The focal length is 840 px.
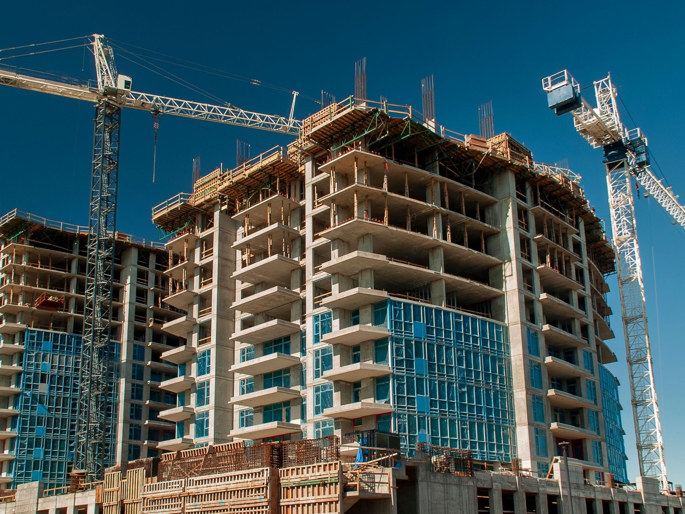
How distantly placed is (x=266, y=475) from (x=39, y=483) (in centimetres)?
3577

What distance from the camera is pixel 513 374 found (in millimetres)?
73982

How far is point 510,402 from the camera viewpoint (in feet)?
239

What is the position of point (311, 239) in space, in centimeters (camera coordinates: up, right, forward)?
(157, -285, 7692)

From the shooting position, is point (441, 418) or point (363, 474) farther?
point (441, 418)

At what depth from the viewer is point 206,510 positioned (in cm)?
5370

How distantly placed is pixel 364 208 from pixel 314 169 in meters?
10.3

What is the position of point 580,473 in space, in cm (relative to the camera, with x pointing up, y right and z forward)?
(-1661, 1831, 6444)

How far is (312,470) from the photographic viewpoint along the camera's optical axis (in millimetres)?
48128

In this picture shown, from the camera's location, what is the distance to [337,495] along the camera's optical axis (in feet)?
152

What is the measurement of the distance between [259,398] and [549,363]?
2657 centimetres

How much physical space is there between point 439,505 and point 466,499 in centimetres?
252

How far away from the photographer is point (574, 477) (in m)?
63.6

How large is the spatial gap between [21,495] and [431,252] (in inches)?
1691

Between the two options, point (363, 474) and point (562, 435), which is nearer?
point (363, 474)

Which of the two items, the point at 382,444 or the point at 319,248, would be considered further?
the point at 319,248

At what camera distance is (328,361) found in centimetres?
7152

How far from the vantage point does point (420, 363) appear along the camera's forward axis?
6799cm

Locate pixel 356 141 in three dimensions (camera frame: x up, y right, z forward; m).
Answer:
(10.02, 1.24, 73.64)

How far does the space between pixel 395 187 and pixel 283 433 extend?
2449 cm

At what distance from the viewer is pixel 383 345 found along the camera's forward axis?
6764cm
